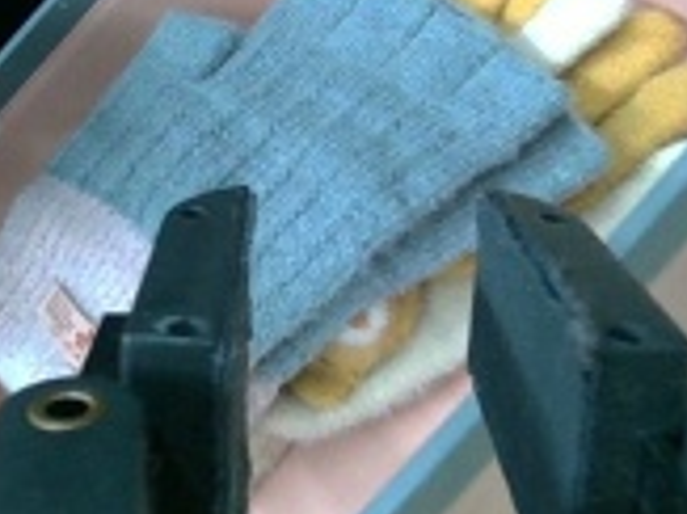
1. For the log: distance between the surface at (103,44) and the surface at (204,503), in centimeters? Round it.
~24cm.
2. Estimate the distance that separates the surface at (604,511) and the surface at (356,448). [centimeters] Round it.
~19cm.
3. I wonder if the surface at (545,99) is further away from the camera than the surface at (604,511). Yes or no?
Yes.
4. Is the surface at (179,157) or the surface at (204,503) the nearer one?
The surface at (204,503).
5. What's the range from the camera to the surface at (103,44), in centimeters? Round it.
~28cm.
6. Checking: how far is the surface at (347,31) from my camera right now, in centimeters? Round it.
~25cm.
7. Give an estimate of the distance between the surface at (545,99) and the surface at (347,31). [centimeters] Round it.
~6cm.
